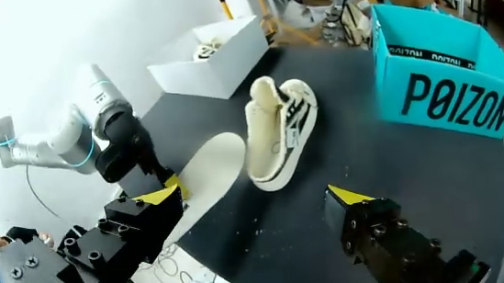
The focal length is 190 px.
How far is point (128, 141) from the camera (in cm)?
25.8
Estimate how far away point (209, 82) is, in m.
0.541
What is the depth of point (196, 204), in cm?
26.3
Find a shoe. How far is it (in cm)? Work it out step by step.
Pixel: (273, 142)
Edges: (248, 131), (308, 137)
Span in pixels = √((308 − 248)² + (137 − 131)²) = 60 px
Physical span ≈ 11.9 cm
Depth = focal length × physical span ÷ span in pixels = 190 × 11.9 ÷ 60 = 37.7 cm
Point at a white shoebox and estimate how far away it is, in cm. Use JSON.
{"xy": [215, 77], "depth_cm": 51.1}
